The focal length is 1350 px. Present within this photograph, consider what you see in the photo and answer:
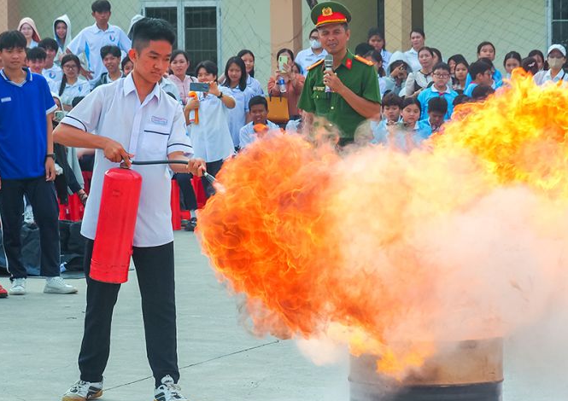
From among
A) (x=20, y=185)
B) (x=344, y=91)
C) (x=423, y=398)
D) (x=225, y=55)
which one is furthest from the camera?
(x=225, y=55)

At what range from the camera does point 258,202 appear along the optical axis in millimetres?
5408

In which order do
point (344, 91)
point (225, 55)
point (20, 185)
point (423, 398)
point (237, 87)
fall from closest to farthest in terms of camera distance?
point (423, 398), point (344, 91), point (20, 185), point (237, 87), point (225, 55)

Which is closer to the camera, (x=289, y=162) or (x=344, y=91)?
(x=289, y=162)

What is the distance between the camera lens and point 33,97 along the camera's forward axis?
1025 cm

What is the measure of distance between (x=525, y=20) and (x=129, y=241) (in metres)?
14.8

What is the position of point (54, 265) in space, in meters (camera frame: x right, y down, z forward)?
(-1.77, 0.50, 10.45)

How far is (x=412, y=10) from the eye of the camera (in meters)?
21.8

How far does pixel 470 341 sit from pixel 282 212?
0.89 meters

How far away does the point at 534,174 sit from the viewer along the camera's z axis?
17.3 ft

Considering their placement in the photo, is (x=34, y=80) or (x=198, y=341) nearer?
(x=198, y=341)

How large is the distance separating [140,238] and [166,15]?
15.9m

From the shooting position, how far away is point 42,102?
33.8 ft

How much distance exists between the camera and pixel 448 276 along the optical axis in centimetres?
505

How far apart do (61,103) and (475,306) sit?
976 cm

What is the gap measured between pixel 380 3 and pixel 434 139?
1726 cm

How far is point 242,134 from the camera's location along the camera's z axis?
50.9ft

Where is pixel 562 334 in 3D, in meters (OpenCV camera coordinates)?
(1.15, 0.55, 5.56)

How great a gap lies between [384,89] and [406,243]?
33.3 feet

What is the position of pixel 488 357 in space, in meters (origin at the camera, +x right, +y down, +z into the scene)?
(0.79, 0.60, 5.20)

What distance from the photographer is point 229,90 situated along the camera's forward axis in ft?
52.6

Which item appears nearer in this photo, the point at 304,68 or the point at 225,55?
the point at 304,68

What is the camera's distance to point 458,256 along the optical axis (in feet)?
16.6
